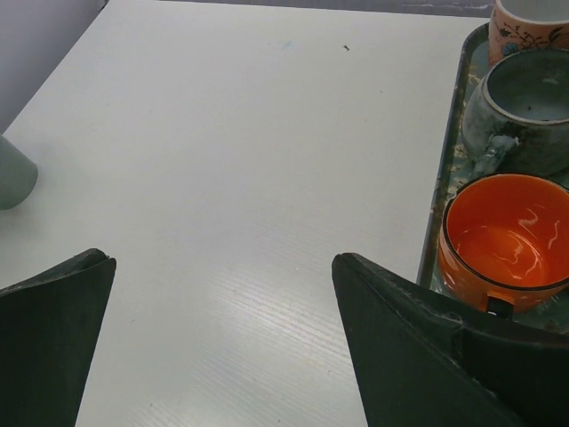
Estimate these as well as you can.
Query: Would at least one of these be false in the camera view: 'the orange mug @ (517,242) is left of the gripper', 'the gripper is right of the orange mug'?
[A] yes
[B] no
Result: [A]
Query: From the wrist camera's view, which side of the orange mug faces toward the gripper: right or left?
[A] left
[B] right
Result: [A]
